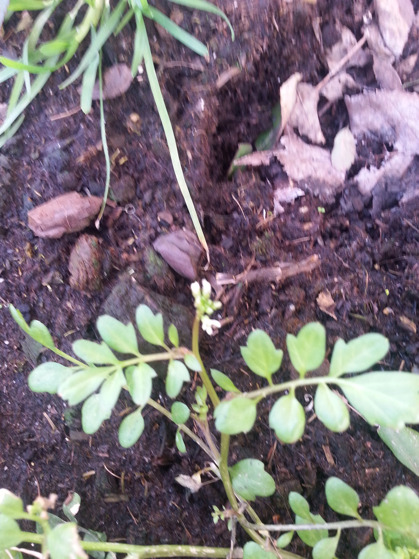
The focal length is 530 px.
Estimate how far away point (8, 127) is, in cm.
16.1
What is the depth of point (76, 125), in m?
0.161
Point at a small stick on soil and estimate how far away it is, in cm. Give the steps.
Location: (341, 63)
Endpoints: (316, 90), (366, 37)
Size in pixels = √((366 − 316)² + (90 − 37)²) = 73 px
Physical size ≈ 2.3 cm
Distance from the camera = focal length × physical size ÷ size in pixels = 530 × 2.3 ÷ 73 = 16.7 cm
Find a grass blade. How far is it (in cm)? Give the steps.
Location: (169, 135)
Endpoints: (135, 12), (209, 260)
Size in pixels = √((209 − 135)² + (260 − 12)²) = 259 px
Physical size ≈ 7.6 cm
Distance from the camera = focal length × physical size ÷ size in pixels = 530 × 7.6 ÷ 259 = 15.6 cm
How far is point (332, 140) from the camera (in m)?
0.168
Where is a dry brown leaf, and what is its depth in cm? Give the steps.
Location: (310, 166)
Endpoints: (281, 141), (336, 190)
Size in pixels = √((336 − 281)² + (190 − 141)²) = 74 px
Physical size ≈ 2.3 cm
Distance from the camera = focal length × physical size ÷ size in pixels = 530 × 2.3 ÷ 74 = 16.5 cm
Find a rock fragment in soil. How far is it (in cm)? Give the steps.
Location: (157, 303)
Endpoints: (113, 289), (190, 341)
Size in pixels = √((190 − 113)² + (341 − 289)²) = 93 px
Physical size ≈ 2.7 cm
Distance from the camera = focal length × physical size ÷ size in pixels = 530 × 2.7 ÷ 93 = 15.4 cm
